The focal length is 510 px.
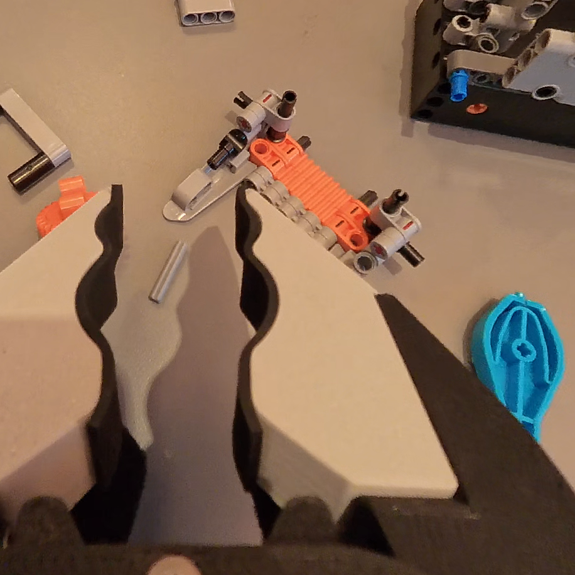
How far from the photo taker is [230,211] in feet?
0.612

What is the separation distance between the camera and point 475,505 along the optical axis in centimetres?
7.0

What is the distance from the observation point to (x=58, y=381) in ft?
0.234

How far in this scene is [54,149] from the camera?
0.554 feet

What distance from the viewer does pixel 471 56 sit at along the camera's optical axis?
185mm

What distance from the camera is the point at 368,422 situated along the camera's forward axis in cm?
7.7

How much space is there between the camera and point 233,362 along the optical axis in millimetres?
173

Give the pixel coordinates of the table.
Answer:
(425, 322)

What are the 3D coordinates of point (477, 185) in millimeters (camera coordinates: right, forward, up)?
(68, 212, 42)

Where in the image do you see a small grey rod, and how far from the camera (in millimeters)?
(167, 271), 171 millimeters

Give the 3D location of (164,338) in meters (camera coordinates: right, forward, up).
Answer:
(-0.044, 0.169, -0.016)

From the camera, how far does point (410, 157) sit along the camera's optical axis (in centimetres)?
20.9

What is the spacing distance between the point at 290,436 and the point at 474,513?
22mm
